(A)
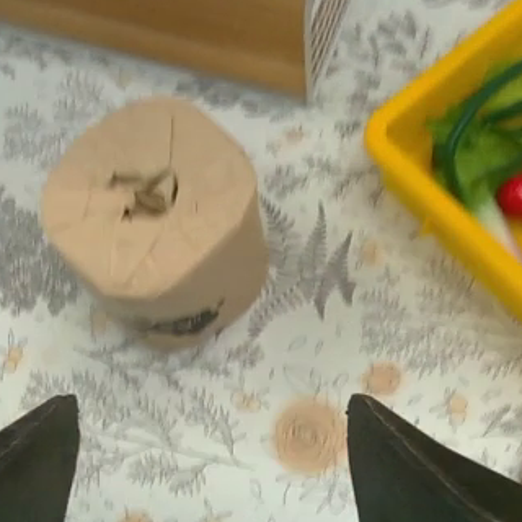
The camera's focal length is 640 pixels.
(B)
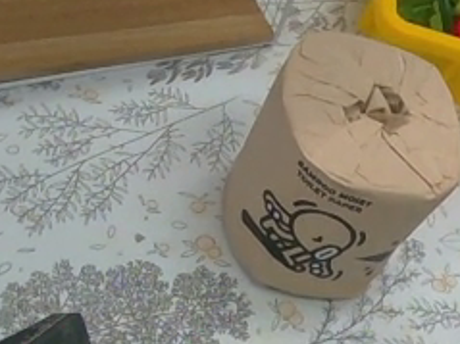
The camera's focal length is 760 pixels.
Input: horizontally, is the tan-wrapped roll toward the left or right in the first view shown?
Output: left
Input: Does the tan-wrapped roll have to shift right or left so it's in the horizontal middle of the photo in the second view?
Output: left
